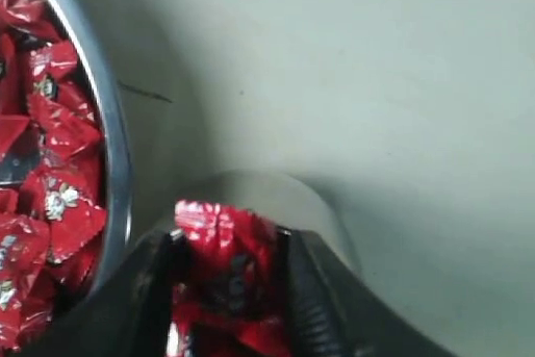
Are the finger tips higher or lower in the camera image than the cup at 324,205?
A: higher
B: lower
B
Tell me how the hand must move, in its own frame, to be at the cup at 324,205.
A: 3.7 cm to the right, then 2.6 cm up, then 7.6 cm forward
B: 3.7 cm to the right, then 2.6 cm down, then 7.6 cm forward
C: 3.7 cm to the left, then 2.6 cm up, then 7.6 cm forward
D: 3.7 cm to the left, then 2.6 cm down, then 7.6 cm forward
B
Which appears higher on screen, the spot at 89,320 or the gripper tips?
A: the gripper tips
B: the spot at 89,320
A
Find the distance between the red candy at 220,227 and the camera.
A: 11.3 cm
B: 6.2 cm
A
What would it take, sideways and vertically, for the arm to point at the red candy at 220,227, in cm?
0.3 cm to the left, then 1.2 cm up
